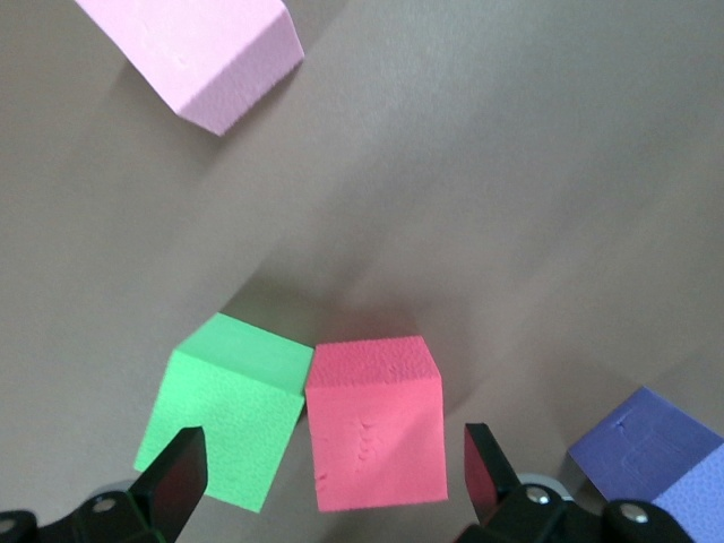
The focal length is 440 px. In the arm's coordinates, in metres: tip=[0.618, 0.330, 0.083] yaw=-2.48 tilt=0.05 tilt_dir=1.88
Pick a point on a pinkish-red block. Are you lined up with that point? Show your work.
Pinkish-red block: pixel (373, 390)
Spot straight below the gripper: (340, 398)
Offset right in the picture ~ 0.014 m
Offset up in the picture ~ 0.003 m
Picture right, in the arm's axes = (cos(yaw), sin(yaw)) = (cos(-2.48), sin(-2.48)) = (-0.789, -0.614)
Picture up, in the arm's axes = (-sin(yaw), cos(yaw)) = (0.614, -0.789)
Move = offset right * picture right + offset up * picture up = 0.014 * (-0.789, -0.614) + 0.003 * (0.614, -0.789) = (-0.009, -0.011) m
Goal = tip + move = (0.618, 0.330) + (-0.009, -0.011) = (0.609, 0.319) m
Length of the move = sqrt((-0.009)**2 + (-0.011)**2) = 0.014 m
Lined up (within 0.02 m)? 0.014 < 0.02, so yes
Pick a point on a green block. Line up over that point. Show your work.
Green block: pixel (234, 379)
Spot straight below the gripper: (340, 398)
Offset right in the picture ~ -0.045 m
Offset up in the picture ~ 0.010 m
Picture right, in the arm's axes = (cos(yaw), sin(yaw)) = (cos(-2.48), sin(-2.48)) = (-0.789, -0.614)
Picture up, in the arm's axes = (-sin(yaw), cos(yaw)) = (0.614, -0.789)
Move = offset right * picture right + offset up * picture up = -0.045 * (-0.789, -0.614) + 0.010 * (0.614, -0.789) = (0.042, 0.020) m
Goal = tip + move = (0.618, 0.330) + (0.042, 0.020) = (0.660, 0.350) m
Length of the move = sqrt(0.042**2 + 0.020**2) = 0.047 m
Lined up before the move (within 0.02 m)? 0.047 >= 0.02, so no
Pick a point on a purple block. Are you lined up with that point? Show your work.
Purple block: pixel (647, 444)
Spot straight below the gripper: (340, 398)
Offset right in the picture ~ 0.157 m
Offset up in the picture ~ -0.041 m
Picture right, in the arm's axes = (cos(yaw), sin(yaw)) = (cos(-2.48), sin(-2.48)) = (-0.789, -0.614)
Picture up, in the arm's axes = (-sin(yaw), cos(yaw)) = (0.614, -0.789)
Move = offset right * picture right + offset up * picture up = 0.157 * (-0.789, -0.614) + (-0.041) * (0.614, -0.789) = (-0.149, -0.064) m
Goal = tip + move = (0.618, 0.330) + (-0.149, -0.064) = (0.469, 0.266) m
Length of the move = sqrt((-0.149)**2 + (-0.064)**2) = 0.162 m
Lined up (within 0.02 m)? 0.162 >= 0.02, so no
